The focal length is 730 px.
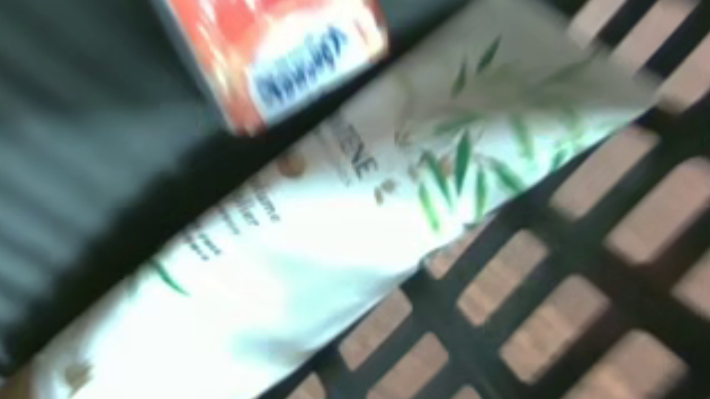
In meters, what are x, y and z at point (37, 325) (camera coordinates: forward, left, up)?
(0.245, 0.111, -0.044)

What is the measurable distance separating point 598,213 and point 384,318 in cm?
6.9

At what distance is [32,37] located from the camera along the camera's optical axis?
21.2 centimetres

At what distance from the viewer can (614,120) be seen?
0.188 meters

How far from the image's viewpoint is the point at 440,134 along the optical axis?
19.4 cm

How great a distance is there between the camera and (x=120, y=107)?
0.227m

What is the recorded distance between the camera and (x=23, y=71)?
215 mm

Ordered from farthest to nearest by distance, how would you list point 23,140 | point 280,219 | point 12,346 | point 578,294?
1. point 12,346
2. point 23,140
3. point 280,219
4. point 578,294

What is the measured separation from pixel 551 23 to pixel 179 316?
134 millimetres

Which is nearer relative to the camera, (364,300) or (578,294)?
(578,294)

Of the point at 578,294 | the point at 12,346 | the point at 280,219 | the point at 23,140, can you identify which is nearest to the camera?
the point at 578,294

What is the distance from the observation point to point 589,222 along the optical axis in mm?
184

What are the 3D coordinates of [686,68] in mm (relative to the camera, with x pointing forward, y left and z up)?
(187, -80, 32)

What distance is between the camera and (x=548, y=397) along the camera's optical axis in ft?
0.546

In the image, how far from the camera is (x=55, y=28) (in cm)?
21.3

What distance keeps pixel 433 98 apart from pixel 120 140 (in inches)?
4.00

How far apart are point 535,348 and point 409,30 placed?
109mm

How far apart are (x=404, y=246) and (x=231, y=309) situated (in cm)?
5.1

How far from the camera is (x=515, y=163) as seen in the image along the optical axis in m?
0.189

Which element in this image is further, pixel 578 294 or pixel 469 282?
pixel 469 282

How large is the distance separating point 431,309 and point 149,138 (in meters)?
0.104

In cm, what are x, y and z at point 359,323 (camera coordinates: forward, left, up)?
(22.6, -0.1, -3.8)

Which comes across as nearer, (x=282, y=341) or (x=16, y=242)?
(x=282, y=341)
